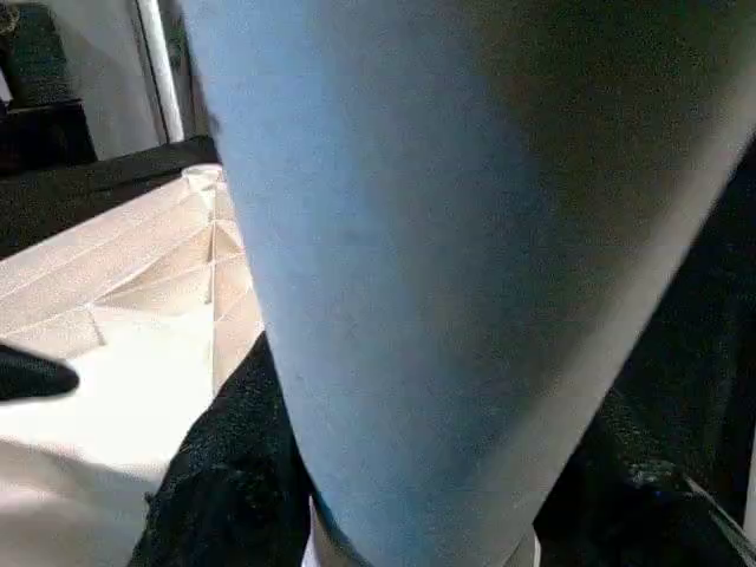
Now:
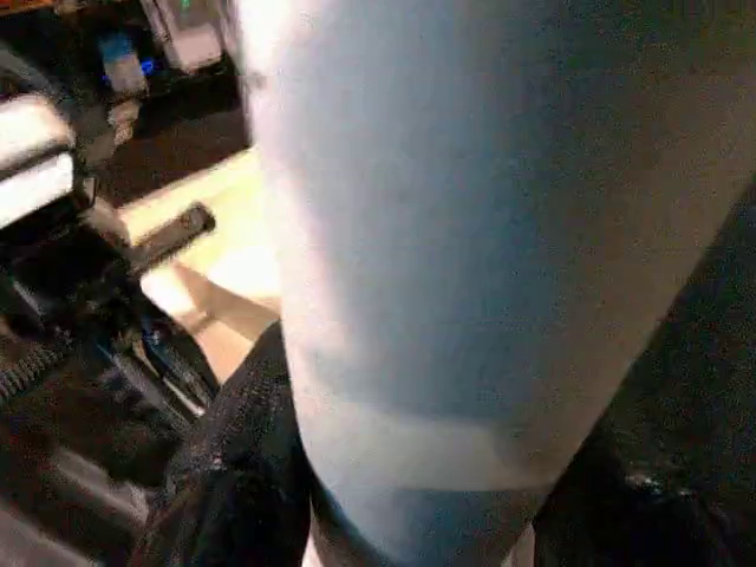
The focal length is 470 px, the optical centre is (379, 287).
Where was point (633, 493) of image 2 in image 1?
on the gripper
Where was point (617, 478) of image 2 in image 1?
on the gripper
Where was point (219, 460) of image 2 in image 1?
on the gripper
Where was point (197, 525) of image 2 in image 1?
on the gripper
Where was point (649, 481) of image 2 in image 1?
on the gripper
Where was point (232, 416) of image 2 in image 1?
on the gripper
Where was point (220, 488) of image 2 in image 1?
on the gripper
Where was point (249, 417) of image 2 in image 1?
on the gripper
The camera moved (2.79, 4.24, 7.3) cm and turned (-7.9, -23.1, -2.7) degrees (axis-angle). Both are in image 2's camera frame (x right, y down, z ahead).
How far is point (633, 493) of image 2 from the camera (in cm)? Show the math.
Same point in image 1: it moves with the camera, so can't triangulate
Estimated depth: about 6.8 cm
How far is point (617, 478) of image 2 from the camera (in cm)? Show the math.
Same point in image 1: it moves with the camera, so can't triangulate
Estimated depth: about 7.0 cm
